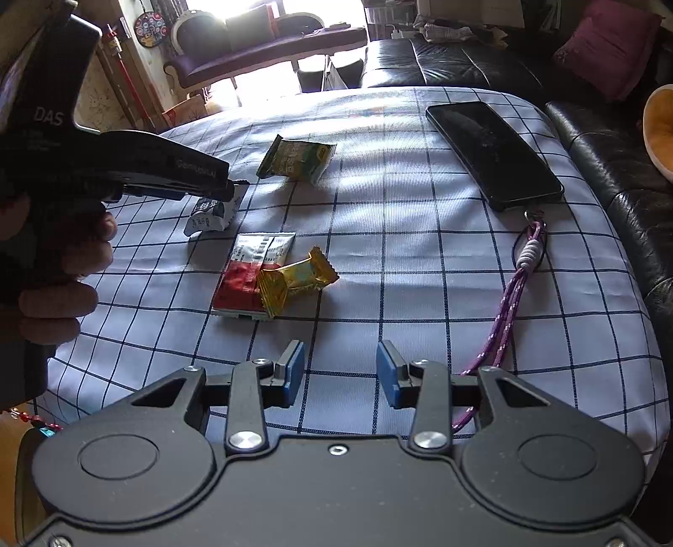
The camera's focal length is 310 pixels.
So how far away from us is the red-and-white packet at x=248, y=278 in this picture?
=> 214 mm
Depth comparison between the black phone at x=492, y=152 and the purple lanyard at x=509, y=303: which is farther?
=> The black phone
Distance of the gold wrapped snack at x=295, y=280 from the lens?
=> 198 mm
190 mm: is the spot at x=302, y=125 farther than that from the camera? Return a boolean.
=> True
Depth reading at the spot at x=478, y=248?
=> 208 mm
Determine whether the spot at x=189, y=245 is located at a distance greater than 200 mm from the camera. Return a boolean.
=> True
